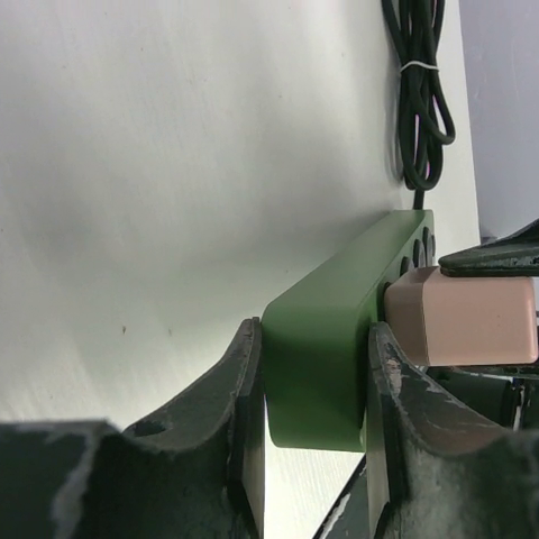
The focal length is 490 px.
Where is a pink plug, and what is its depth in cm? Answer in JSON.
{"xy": [459, 320], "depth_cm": 14.8}
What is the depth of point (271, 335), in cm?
13.0
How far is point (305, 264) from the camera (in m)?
0.266
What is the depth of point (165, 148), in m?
0.183
